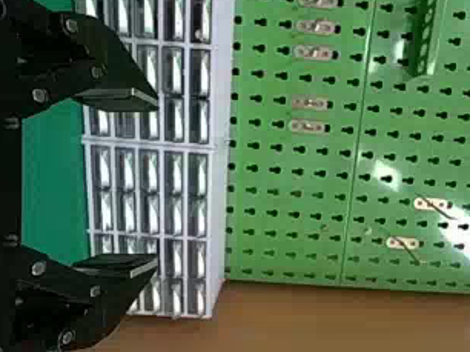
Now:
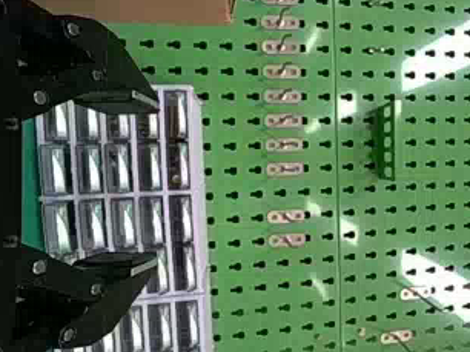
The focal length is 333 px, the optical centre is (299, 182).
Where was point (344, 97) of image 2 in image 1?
out of view
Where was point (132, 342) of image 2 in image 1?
[148, 181]
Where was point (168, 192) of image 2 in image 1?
[189, 45]
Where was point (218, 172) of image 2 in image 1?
[247, 48]
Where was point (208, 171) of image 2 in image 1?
[236, 45]
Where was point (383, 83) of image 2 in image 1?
out of view
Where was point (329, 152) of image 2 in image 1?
[362, 41]
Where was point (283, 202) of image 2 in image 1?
[307, 87]
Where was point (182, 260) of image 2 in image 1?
[197, 113]
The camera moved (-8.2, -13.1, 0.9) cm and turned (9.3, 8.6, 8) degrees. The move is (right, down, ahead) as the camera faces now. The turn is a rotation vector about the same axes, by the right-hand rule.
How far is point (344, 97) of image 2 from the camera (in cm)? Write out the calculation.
Same point in image 1: out of view, so can't triangulate
Depth by eye: about 80.8 cm
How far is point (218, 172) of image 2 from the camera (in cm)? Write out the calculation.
Same point in image 1: (247, 48)
Lens distortion: small
Without the rotation = (247, 48) rotated by (-9.3, -8.6, -8) degrees = (184, 115)
Parallax in y = 115 - 172 = -57 px
Pixels from centre = 115 - 182 = -67 px
Depth = (focal length * move down - pixels from centre * move ahead) / parallax = (333 * (-13.1) - (-67) * 0.9) / (-57) = (-4362.3 - (-60.3)) / (-57) = -4302 / (-57) = 75.5 cm
